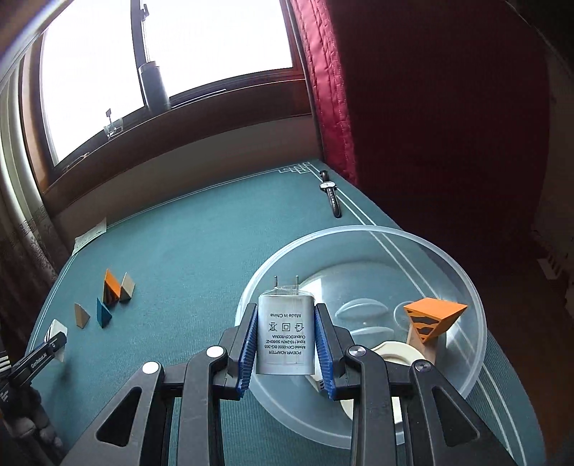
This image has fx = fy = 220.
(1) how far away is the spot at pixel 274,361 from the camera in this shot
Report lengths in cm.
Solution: 9.9 cm
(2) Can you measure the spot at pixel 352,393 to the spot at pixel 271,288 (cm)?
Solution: 16.4 cm
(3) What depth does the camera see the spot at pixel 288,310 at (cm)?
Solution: 10.9 cm
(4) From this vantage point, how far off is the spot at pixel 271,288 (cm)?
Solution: 22.3 cm
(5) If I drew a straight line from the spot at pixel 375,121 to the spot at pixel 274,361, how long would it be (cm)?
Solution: 41.5 cm
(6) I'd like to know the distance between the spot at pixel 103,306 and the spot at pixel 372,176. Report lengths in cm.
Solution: 51.7 cm
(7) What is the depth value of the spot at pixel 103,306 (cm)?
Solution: 22.5 cm
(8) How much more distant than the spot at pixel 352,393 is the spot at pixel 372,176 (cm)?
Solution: 33.7 cm
